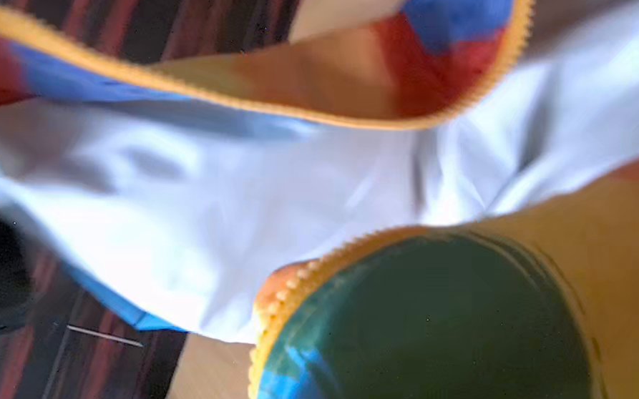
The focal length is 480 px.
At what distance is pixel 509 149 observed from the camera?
10.10 inches

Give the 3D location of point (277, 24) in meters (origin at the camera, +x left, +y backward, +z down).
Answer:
(0.071, -0.778, -0.268)

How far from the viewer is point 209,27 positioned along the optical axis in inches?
28.48

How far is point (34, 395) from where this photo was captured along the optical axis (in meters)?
0.646

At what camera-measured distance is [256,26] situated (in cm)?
76.0

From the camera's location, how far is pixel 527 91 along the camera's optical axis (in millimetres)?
252

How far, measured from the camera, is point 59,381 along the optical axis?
66.2 centimetres

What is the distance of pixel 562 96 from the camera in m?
0.244

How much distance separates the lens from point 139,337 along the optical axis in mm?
715

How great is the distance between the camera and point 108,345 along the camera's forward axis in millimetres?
693

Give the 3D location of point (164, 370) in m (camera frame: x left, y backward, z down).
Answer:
(0.243, -0.728, 0.250)
